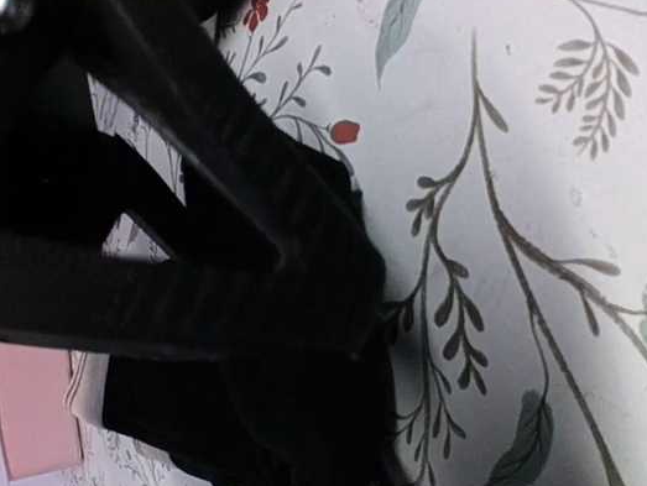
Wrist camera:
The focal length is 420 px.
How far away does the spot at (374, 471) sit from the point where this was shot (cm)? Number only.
7.9
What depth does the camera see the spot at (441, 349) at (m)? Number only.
0.089
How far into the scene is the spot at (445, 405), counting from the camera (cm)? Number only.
8.7
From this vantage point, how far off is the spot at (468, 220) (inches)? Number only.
3.4
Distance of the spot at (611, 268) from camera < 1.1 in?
No
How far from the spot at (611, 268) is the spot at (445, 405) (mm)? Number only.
46
